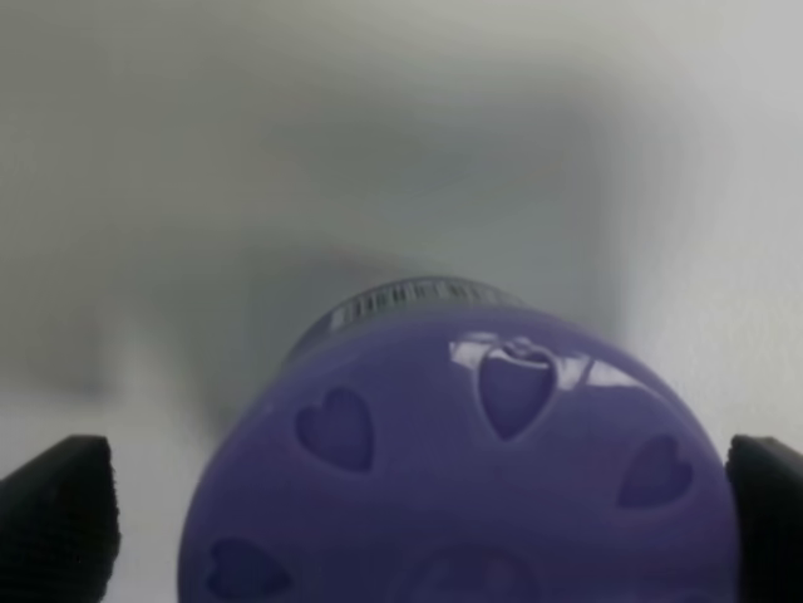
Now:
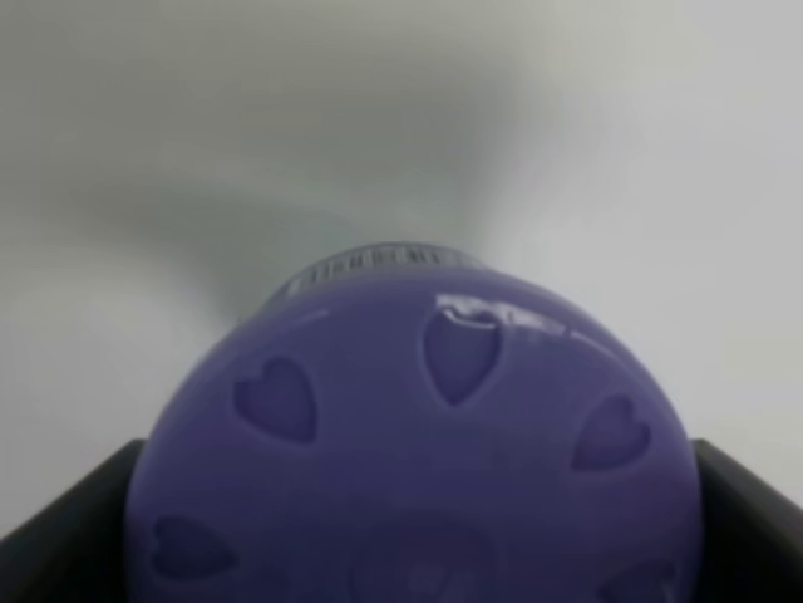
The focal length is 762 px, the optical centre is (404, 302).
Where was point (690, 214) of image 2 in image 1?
[749, 299]
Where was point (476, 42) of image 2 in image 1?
[484, 90]
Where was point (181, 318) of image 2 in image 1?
[112, 434]
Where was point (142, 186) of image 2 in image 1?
[60, 272]
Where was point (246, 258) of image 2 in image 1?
[195, 358]
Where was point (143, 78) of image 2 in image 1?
[59, 137]
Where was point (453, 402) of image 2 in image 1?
moved
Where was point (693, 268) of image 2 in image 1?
[751, 364]
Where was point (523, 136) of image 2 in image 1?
[543, 205]
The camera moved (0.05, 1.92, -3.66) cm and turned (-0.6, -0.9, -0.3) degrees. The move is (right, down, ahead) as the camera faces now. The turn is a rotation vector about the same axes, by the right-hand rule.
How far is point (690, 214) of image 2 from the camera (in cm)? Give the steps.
Match in image 1: (749, 299)
Lens distortion: small
Without the rotation = (749, 299) rotated by (0.6, 0.9, 0.3) degrees = (764, 293)
Disparity in y = 293 - 214 = 79 px
Pixels from centre = 293 - 302 = -9 px
Depth = (focal length * move down - pixels from centre * move ahead) / disparity = (762 * 1.92 - (-9) * (-3.66)) / 79 = (1463.04 - 32.94) / 79 = 1430.1 / 79 = 18.1 cm
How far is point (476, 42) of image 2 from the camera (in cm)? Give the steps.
Match in image 1: (484, 90)
Lens distortion: small
Without the rotation = (484, 90) rotated by (0.6, 0.9, 0.3) degrees = (498, 81)
Disparity in y = 81 - 42 = 39 px
Pixels from centre = 81 - 302 = -221 px
Depth = (focal length * move down - pixels from centre * move ahead) / disparity = (762 * 1.92 - (-221) * (-3.66)) / 39 = (1463.04 - 808.86) / 39 = 654.18 / 39 = 16.8 cm
